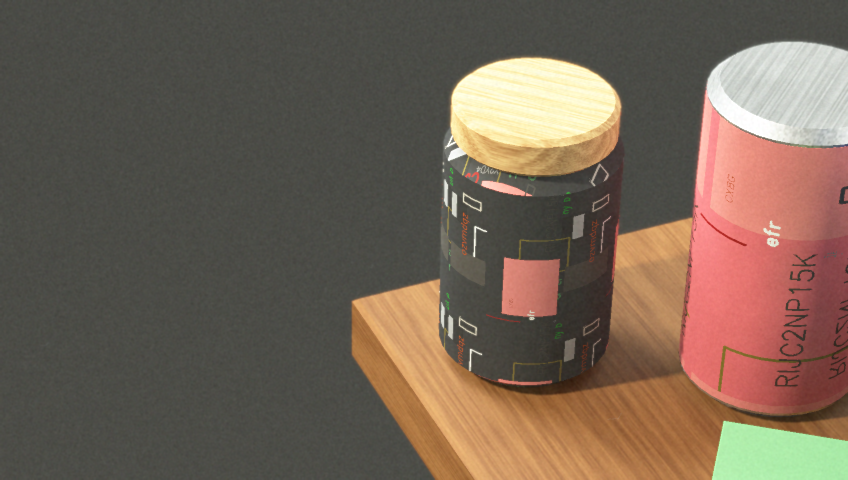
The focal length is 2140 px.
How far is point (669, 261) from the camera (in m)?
0.851
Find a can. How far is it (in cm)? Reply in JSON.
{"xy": [771, 233], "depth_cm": 72.4}
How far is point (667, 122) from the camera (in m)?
2.175
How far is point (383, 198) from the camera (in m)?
2.051
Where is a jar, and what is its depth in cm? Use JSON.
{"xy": [530, 221], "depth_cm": 73.5}
